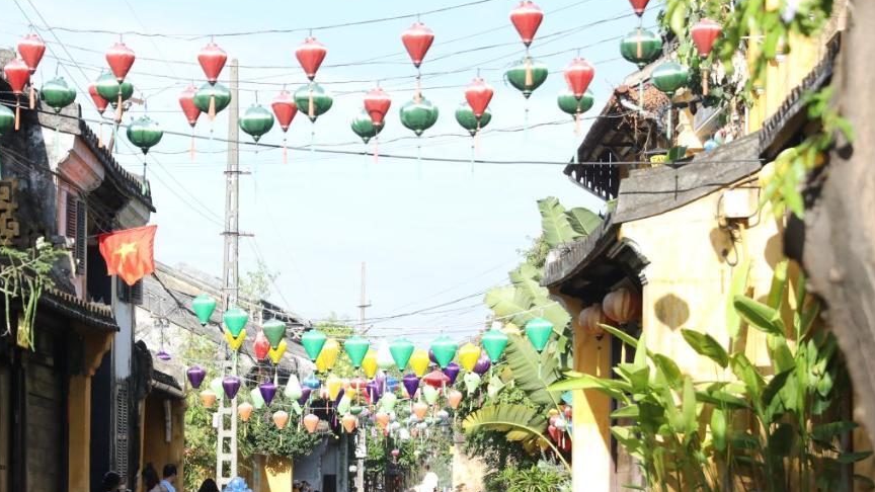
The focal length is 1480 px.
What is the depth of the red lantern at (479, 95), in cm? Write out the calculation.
Endpoints: (490, 85), (471, 110)
Actual size ≈ 29.8 cm
Size in pixels = √((490 - 471)² + (110 - 85)²) = 31 px
Distance = focal length · actual size / size in pixels = 1480 · 29.8 / 31 = 1422.7 cm
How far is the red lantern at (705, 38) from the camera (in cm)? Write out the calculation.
Endpoints: (715, 21), (697, 54)
Actual size ≈ 35.3 cm
Size in pixels = √((715 - 697)² + (54 - 21)²) = 38 px
Distance = focal length · actual size / size in pixels = 1480 · 35.3 / 38 = 1374.8 cm
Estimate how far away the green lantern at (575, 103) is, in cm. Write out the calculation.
Endpoints: (556, 101), (593, 105)
Actual size ≈ 36.5 cm
Size in pixels = √((593 - 556)² + (105 - 101)²) = 37 px
Distance = focal length · actual size / size in pixels = 1480 · 36.5 / 37 = 1460.0 cm
